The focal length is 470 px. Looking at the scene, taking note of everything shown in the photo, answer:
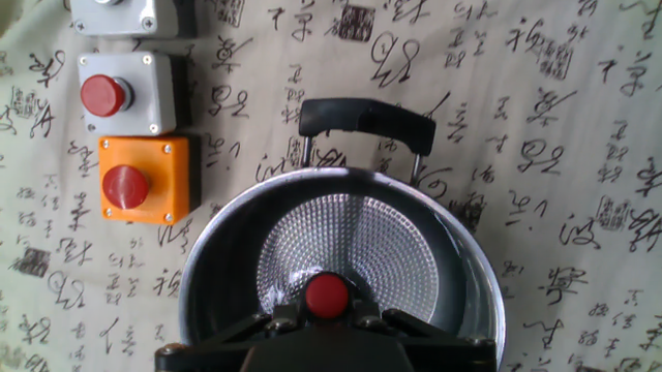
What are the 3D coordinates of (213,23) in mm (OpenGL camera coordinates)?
(-116, 153, -451)

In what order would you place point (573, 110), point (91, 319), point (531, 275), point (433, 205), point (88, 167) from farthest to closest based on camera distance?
point (91, 319) → point (88, 167) → point (531, 275) → point (573, 110) → point (433, 205)

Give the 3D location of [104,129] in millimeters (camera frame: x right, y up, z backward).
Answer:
(-207, 47, -425)

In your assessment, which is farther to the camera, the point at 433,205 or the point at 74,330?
the point at 74,330

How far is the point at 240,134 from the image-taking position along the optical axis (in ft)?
1.562

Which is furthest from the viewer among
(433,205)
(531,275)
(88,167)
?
(88,167)

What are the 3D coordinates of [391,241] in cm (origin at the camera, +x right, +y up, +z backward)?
(5.8, -6.0, -47.5)

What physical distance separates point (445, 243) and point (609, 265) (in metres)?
0.165

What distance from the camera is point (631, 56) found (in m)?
0.416

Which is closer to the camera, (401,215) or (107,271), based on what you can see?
(401,215)

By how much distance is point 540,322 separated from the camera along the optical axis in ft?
1.596

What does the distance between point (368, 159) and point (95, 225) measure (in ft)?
1.024

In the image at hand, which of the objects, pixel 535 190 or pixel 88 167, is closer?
pixel 535 190

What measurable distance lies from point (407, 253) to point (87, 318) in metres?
0.382

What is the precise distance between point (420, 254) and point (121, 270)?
1.094 ft

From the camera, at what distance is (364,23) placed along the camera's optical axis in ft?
1.426

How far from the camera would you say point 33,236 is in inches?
20.98

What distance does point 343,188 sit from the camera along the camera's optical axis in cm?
46.6

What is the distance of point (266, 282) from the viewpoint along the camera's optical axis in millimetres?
500

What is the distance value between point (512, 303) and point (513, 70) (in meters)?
0.235

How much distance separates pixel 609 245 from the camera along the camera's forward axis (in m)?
0.458

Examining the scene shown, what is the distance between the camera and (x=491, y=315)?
0.395 meters

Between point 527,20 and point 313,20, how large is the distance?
0.192 meters
